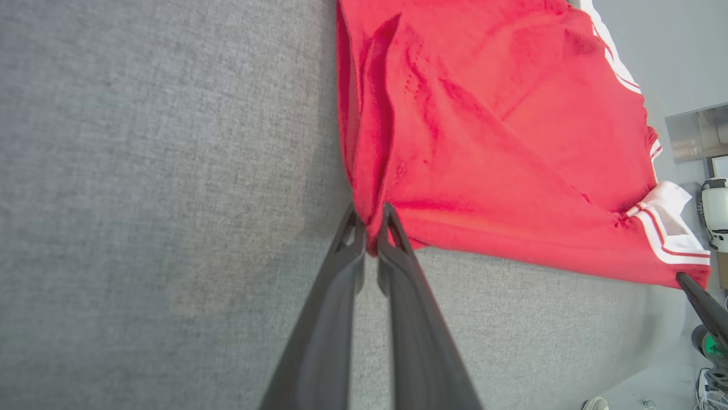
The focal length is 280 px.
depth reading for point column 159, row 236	9 centimetres
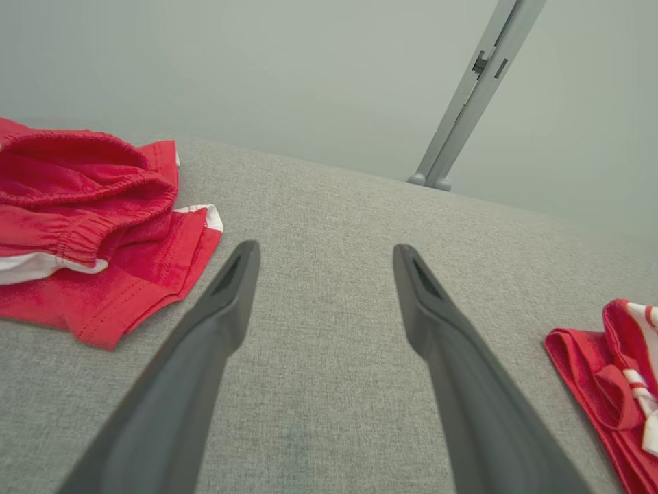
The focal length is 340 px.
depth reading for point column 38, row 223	15 centimetres
